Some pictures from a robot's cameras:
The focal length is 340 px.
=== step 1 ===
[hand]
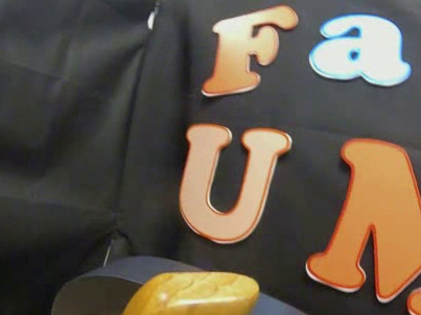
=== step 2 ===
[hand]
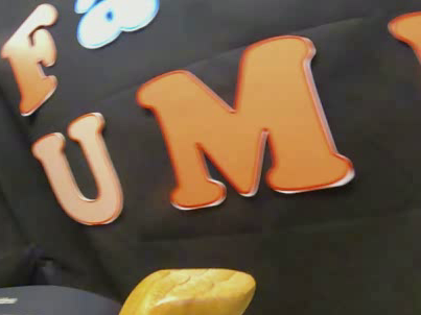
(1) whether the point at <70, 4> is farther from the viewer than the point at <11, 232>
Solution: No
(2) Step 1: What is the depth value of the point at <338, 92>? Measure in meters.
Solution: 0.630 meters
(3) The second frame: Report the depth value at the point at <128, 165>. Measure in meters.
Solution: 0.688 meters
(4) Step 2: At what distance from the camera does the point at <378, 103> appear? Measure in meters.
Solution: 0.499 meters
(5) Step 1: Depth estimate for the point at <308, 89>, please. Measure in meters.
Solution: 0.671 meters
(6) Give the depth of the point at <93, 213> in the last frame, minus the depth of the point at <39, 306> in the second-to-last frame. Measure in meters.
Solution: -0.138 meters
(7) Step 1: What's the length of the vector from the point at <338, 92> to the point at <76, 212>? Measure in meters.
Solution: 0.740 meters
